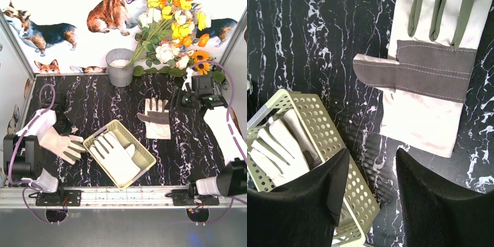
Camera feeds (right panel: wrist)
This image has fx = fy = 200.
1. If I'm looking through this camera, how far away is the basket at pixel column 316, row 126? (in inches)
14.4
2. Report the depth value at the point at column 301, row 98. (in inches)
14.7
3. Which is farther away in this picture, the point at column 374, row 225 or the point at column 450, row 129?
point at column 374, row 225
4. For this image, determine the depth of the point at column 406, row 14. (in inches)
12.1
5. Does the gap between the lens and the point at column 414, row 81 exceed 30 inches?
No.
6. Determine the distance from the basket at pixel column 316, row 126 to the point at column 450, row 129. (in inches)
9.0
